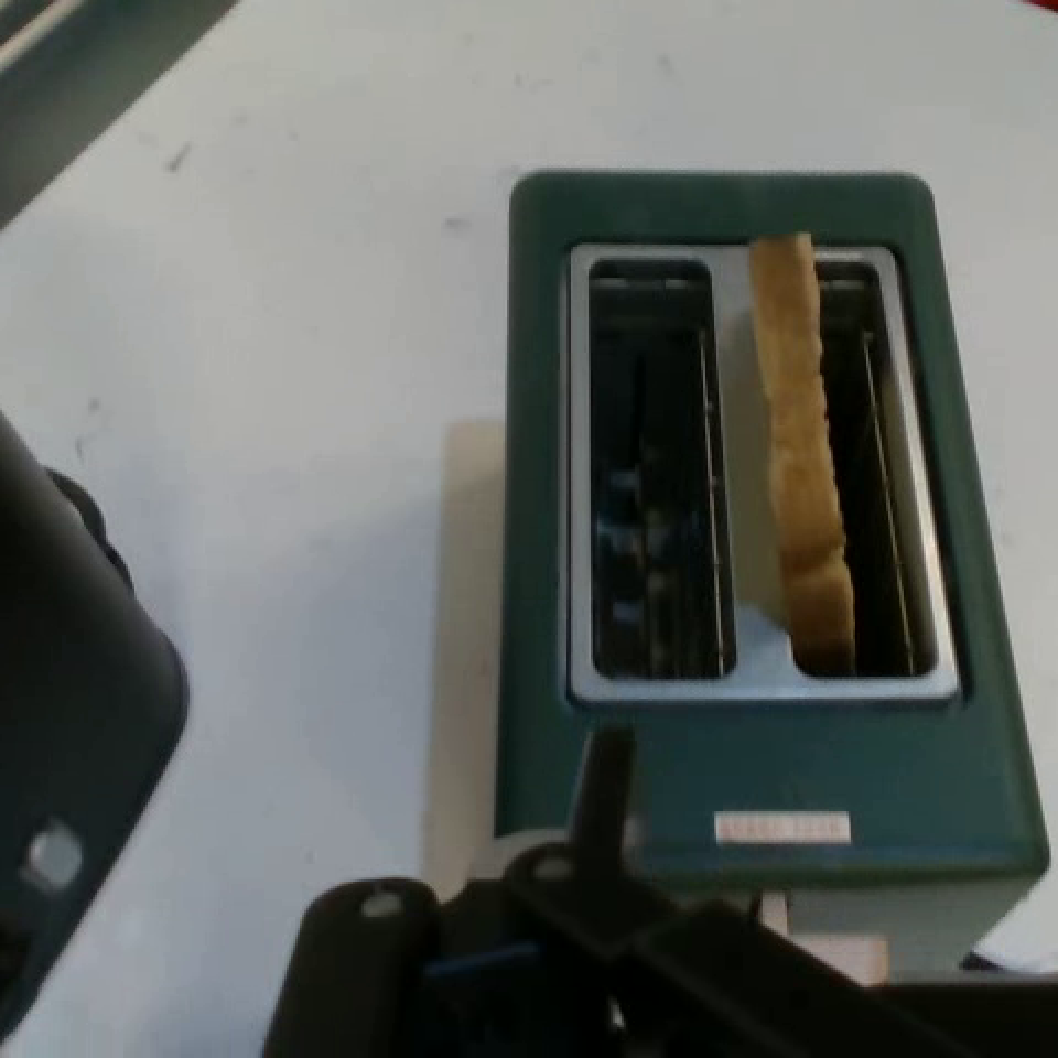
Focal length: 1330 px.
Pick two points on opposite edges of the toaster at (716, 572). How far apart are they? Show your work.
Real size: about 12.3 cm
Edges: (506, 570), (997, 576)
Size in the image = sqrt((997 - 506)^2 + (576 - 570)^2) = 491 px
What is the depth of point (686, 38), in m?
0.66
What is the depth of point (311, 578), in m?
0.50
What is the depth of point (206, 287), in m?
0.56
